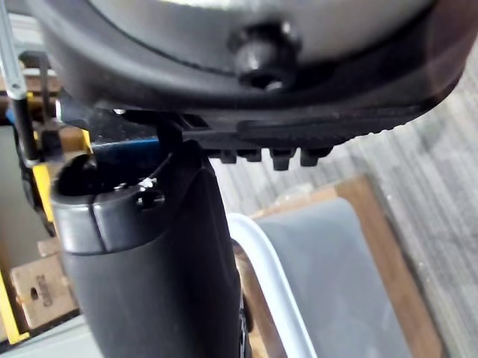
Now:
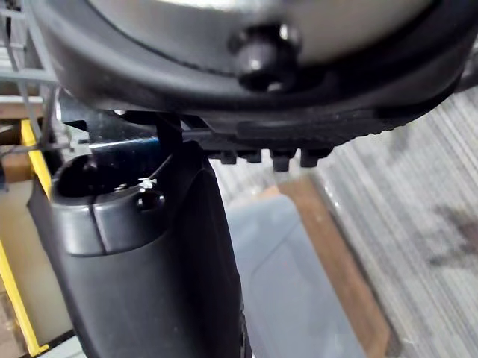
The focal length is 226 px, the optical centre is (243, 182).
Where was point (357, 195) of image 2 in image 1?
[424, 202]
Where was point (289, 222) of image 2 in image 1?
[349, 231]
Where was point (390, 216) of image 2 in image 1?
[461, 230]
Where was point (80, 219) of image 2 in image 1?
moved
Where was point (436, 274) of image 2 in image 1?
out of view
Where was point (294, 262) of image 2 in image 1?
[354, 276]
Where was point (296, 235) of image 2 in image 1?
[356, 245]
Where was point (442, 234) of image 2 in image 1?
out of view
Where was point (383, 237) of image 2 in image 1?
[449, 251]
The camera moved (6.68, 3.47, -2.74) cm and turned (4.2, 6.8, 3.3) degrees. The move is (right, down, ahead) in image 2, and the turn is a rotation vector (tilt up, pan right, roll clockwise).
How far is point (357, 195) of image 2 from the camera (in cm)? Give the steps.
In image 1: (424, 202)
Lens distortion: small
Without the rotation = (424, 202) rotated by (-4.2, -6.8, -3.3) degrees = (386, 208)
Parallax in x = 386 − 357 = 29 px
Pixels from centre = 386 − 243 = 143 px
Depth = (focal length × move right − pixels from centre × move ahead) ÷ parallax = (226 × 6.68 − 143 × (-2.74)) ÷ 29 = (1509.68 − (-391.82)) ÷ 29 = 1901.5 ÷ 29 = 65.6 cm
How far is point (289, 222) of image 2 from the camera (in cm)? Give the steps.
In image 1: (349, 231)
Lens distortion: small
Without the rotation = (349, 231) rotated by (-4.2, -6.8, -3.3) degrees = (322, 241)
Parallax in x = 322 − 289 = 33 px
Pixels from centre = 322 − 243 = 79 px
Depth = (focal length × move right − pixels from centre × move ahead) ÷ parallax = (226 × 6.68 − 79 × (-2.74)) ÷ 33 = (1509.68 − (-216.46)) ÷ 33 = 1726.14 ÷ 33 = 52.3 cm
